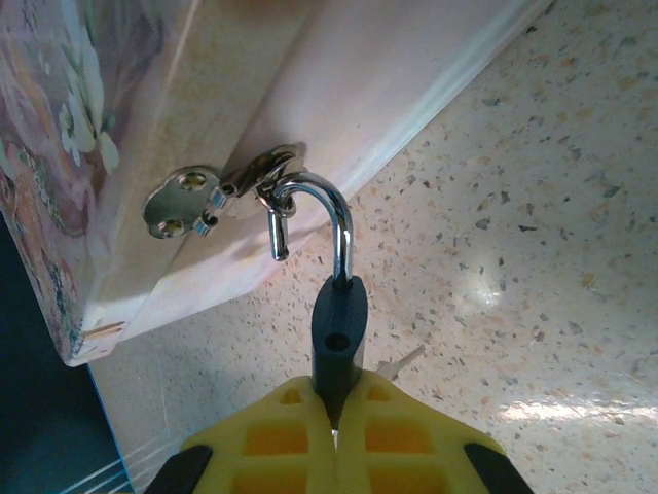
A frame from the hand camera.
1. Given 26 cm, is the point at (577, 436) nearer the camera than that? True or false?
true
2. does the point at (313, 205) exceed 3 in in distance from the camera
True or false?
true
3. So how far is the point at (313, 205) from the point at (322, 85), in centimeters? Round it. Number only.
6
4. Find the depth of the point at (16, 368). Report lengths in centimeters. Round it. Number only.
58
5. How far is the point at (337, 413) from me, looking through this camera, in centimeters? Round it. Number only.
8
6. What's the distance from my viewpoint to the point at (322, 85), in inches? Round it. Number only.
3
